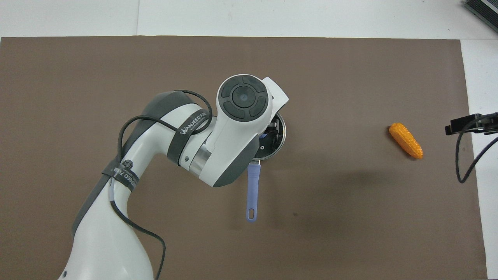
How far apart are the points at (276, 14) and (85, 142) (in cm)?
77.9
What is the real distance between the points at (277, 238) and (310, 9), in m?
0.80
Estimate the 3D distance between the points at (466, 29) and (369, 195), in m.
0.69
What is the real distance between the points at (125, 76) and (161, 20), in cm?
23.6
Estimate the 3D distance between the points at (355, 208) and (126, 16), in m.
1.02
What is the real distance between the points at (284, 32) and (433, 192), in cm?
72.6
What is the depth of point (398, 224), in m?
0.85
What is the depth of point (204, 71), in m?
0.92
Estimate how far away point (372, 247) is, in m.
0.84
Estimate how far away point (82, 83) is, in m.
0.90
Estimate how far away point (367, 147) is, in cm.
88.5
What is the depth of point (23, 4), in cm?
94.9
